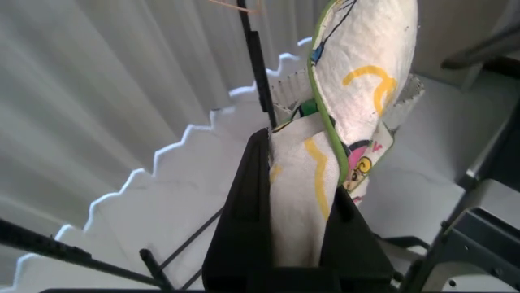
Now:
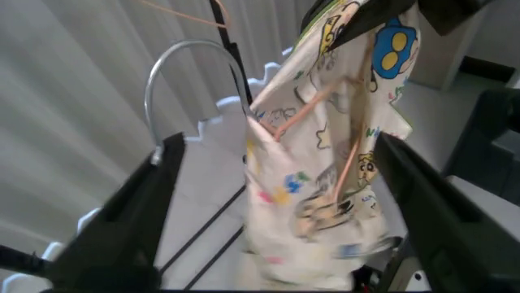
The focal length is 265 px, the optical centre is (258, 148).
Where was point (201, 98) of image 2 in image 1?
[215, 87]
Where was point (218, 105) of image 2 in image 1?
[231, 95]
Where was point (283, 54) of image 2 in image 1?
[298, 44]
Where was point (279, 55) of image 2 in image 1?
[295, 46]
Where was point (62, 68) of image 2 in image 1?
[78, 51]
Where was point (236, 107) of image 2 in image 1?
[249, 97]
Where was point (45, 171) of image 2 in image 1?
[59, 153]
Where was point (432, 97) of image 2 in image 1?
[452, 95]
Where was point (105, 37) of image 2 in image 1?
[121, 20]
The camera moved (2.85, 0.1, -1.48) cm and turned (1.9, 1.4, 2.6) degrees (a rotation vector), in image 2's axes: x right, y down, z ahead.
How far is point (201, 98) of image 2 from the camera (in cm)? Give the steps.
Same point in image 1: (215, 87)
Lens distortion: small
Corrected for the turn = (215, 87) rotated by (-1.9, -1.4, -2.6) degrees = (206, 98)
Parallax in x = 206 - 201 = 5 px, too small to triangulate
Depth ≈ 148.1 cm
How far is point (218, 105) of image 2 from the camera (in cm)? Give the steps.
Same point in image 1: (231, 95)
Lens distortion: small
Corrected for the turn = (231, 95) rotated by (-1.9, -1.4, -2.6) degrees = (222, 105)
Parallax in x = 222 - 218 = 4 px, too small to triangulate
Depth ≈ 162.6 cm
